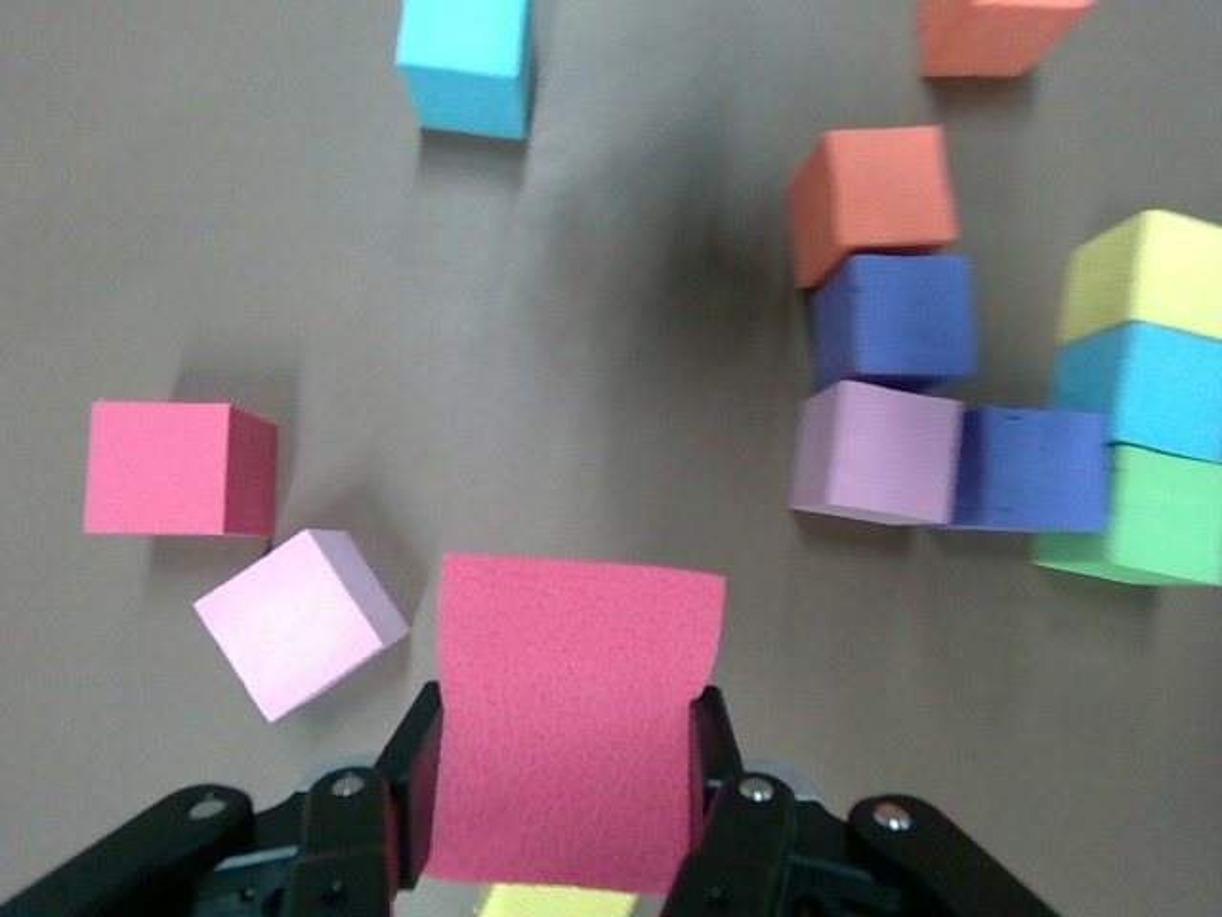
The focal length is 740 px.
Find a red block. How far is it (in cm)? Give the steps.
Pixel: (871, 190)
Edges: (792, 214), (950, 188)
Apparent size = sqrt((950 - 792)**2 + (214 - 188)**2) = 160 px
True size ~ 8.2 cm
Distance = focal length * true size / apparent size = 740 * 8.2 / 160 = 37.9 cm
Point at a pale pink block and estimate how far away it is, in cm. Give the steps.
Pixel: (308, 612)
Edges: (262, 558), (341, 677)
Apparent size = sqrt((341 - 262)**2 + (677 - 558)**2) = 143 px
True size ~ 6.4 cm
Distance = focal length * true size / apparent size = 740 * 6.4 / 143 = 33.1 cm
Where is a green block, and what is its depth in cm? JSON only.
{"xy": [1159, 539], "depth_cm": 35.7}
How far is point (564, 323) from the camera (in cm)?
41.0
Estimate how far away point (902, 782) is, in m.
0.40
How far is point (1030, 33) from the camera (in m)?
0.40
